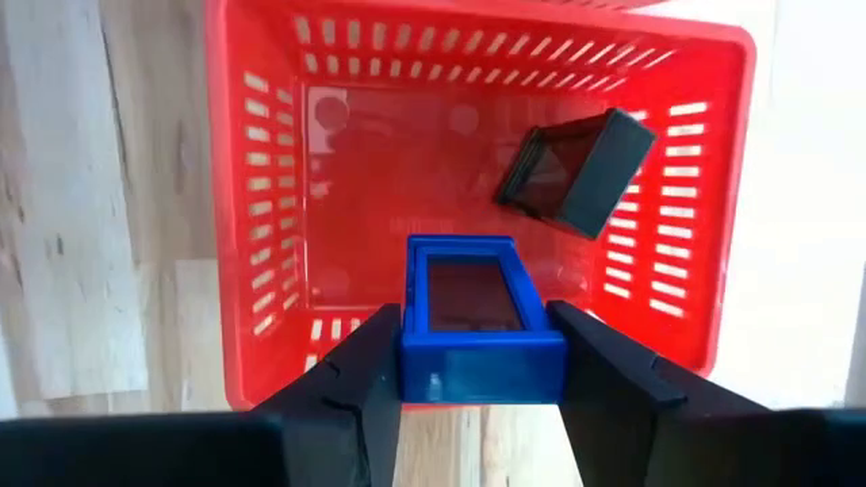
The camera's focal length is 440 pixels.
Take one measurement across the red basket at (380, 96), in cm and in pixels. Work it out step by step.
True size ≈ 15.1 cm
Edge pixels: (217, 204), (734, 204)
Size in pixels = 734 - 217 = 517 px
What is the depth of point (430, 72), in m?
0.15
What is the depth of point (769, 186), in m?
0.21
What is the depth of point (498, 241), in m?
0.14
